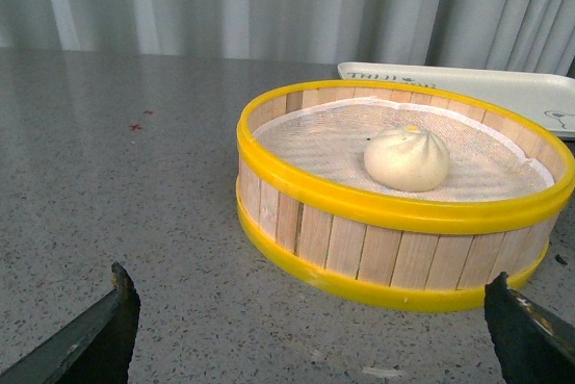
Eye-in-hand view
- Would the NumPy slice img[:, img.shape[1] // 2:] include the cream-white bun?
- Yes
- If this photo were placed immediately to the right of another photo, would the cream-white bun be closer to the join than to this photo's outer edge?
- No
